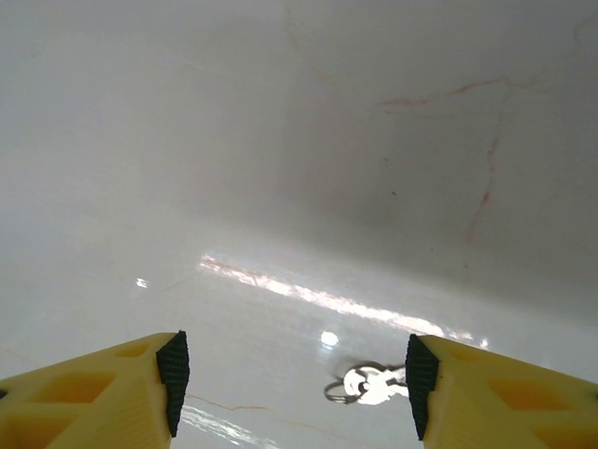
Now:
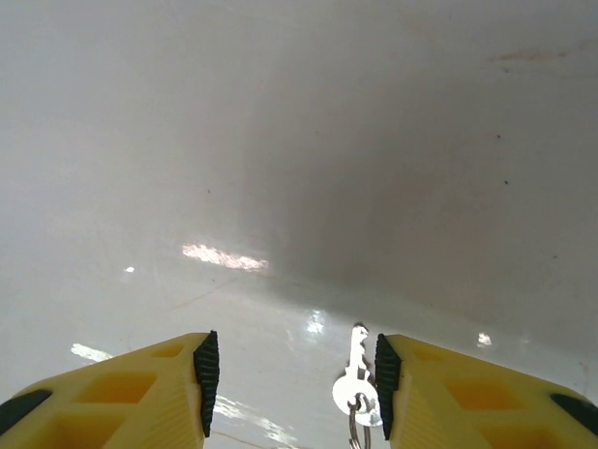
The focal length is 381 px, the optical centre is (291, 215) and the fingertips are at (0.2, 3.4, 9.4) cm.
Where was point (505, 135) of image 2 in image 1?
[390, 159]
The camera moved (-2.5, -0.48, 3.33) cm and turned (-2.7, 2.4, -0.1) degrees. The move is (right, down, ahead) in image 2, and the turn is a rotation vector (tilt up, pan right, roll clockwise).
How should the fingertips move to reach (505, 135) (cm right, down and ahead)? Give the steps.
Same point in image 1: (390, 159)
Lens distortion: small
With the camera's turn undone = (390, 159) rotated by (2.7, -2.4, 0.1) degrees = (374, 141)
Parallax in x = 374 - 505 = -131 px
Pixels from centre = 374 - 291 = 83 px
Depth = (focal length * move right - pixels from centre * move ahead) / parallax = (381 * (-2.5) - 83 * 3.33) / (-131) = (-952.5 - 276.39) / (-131) = -1228.89 / (-131) = 9.4 cm
Right of the camera = (x - centre x) * depth / focal length = (505 - 291) * 9.4 / 381 = 5.3 cm
Down from the camera = (y - centre y) * depth / focal length = (135 - 215) * 9.4 / 381 = -2.0 cm
Offset = (right, down, depth) - fingertips = (5.3, -2.0, 9.4) - (0.2, 3.4, 9.4) = (5.1, -5.4, 0.0) cm
If I closed now, would that point be between the fingertips? no
